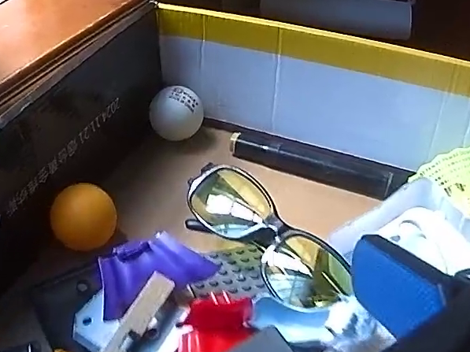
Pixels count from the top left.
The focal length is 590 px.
[request] How much is the width of the orange ball near [83, 215] (m)? Answer in JSON.
[reply] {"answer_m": 0.041}
[request] From where this photo was taken, how far away is the wooden clothespin near [125, 335] (m)? Answer in JSON.
[reply] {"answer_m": 0.255}
